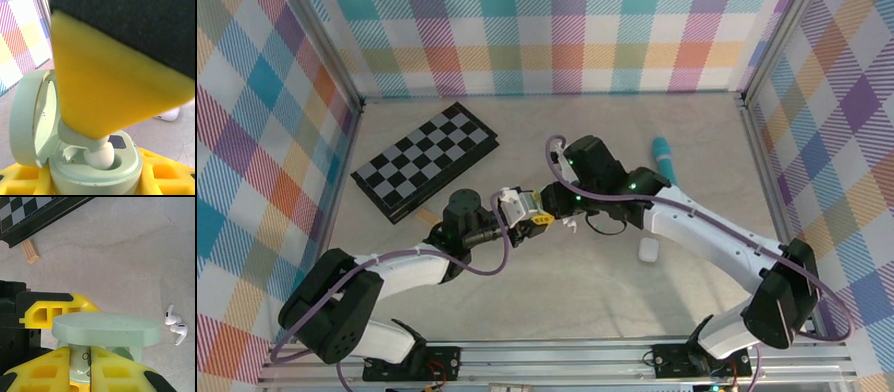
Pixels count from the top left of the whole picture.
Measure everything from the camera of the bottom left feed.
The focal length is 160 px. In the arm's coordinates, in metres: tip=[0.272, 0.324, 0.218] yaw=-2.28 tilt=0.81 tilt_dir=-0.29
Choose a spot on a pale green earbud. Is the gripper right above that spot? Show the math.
Pale green earbud: pixel (81, 359)
Going straight down, the gripper lands at: (79, 355)
Error right in the image ≈ 0.003 m
Error up in the image ≈ -0.001 m
Image right, in the arm's axes = (cos(yaw), sin(yaw)) = (cos(-2.28), sin(-2.28)) = (-0.651, -0.759)
Image up, in the arm's axes = (-sin(yaw), cos(yaw)) = (0.759, -0.651)
Move = error right × image right + error up × image up = 0.003 × (-0.651, -0.759) + (-0.001) × (0.759, -0.651) = (-0.003, -0.002) m
Goal = tip + move = (0.272, 0.324) + (-0.003, -0.002) = (0.269, 0.322) m
Length of the move = √((-0.003)² + (-0.002)²) = 0.004 m
Lined up (within 0.02 m)? 0.004 < 0.02, so yes
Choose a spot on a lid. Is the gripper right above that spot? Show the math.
Lid: pixel (105, 329)
Going straight down, the gripper lands at: (79, 355)
Error right in the image ≈ 0.022 m
Error up in the image ≈ 0.013 m
Image right, in the arm's axes = (cos(yaw), sin(yaw)) = (cos(-2.28), sin(-2.28)) = (-0.651, -0.759)
Image up, in the arm's axes = (-sin(yaw), cos(yaw)) = (0.759, -0.651)
Move = error right × image right + error up × image up = 0.022 × (-0.651, -0.759) + 0.013 × (0.759, -0.651) = (-0.004, -0.025) m
Goal = tip + move = (0.272, 0.324) + (-0.004, -0.025) = (0.268, 0.299) m
Length of the move = √((-0.004)² + (-0.025)²) = 0.025 m
Lined up (within 0.02 m)? 0.025 ≥ 0.02, so no
